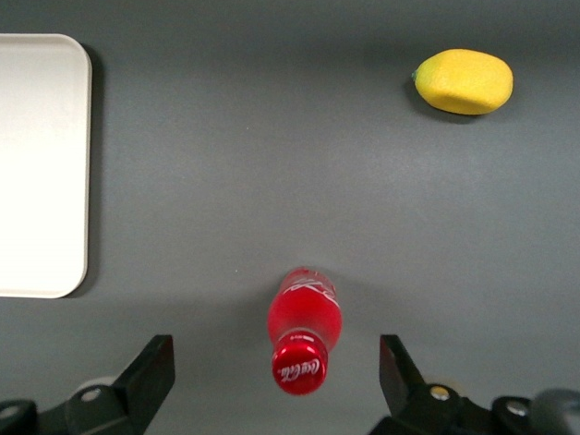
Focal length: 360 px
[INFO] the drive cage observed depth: No drive cage in this image.
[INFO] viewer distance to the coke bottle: 7 inches.
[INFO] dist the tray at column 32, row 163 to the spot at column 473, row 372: 19 inches.
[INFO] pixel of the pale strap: No pale strap visible.
